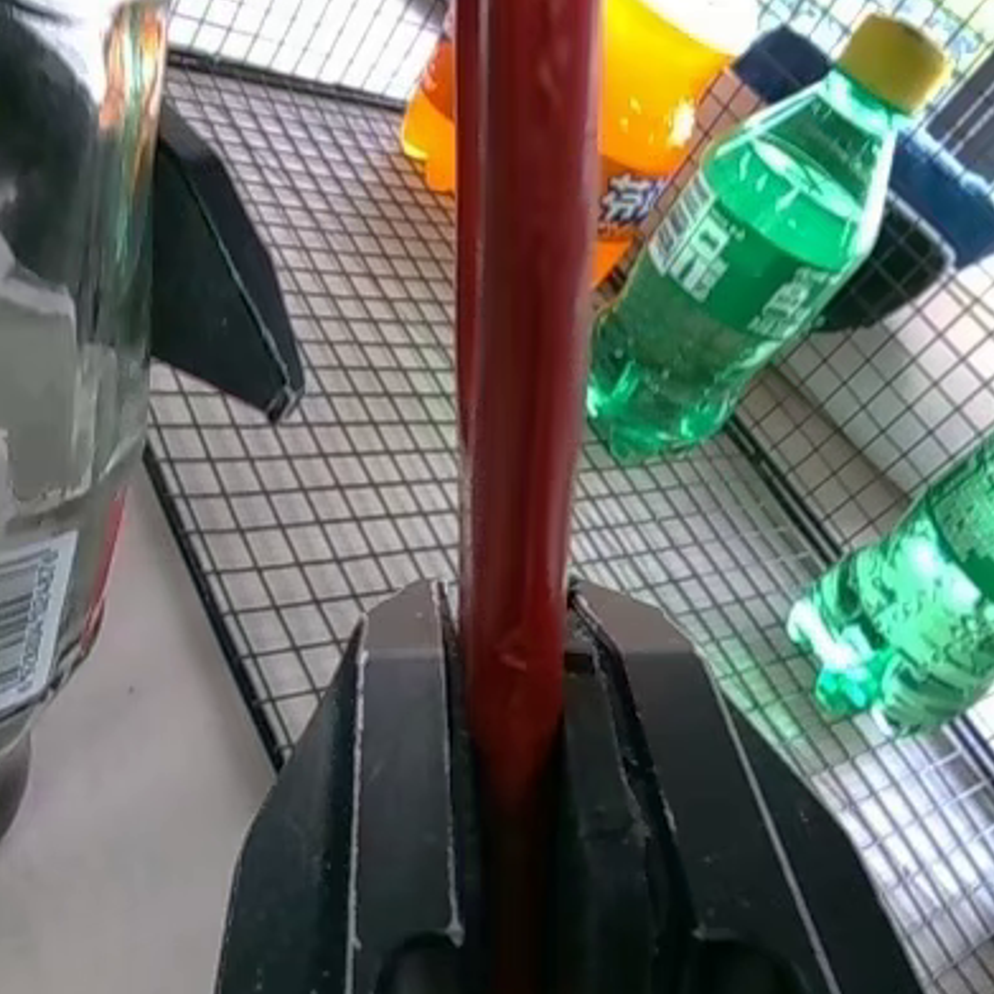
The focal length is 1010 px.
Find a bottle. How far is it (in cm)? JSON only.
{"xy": [779, 209], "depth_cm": 28.2}
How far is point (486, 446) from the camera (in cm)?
6.2
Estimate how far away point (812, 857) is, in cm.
6.1
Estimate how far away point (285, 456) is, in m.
0.280
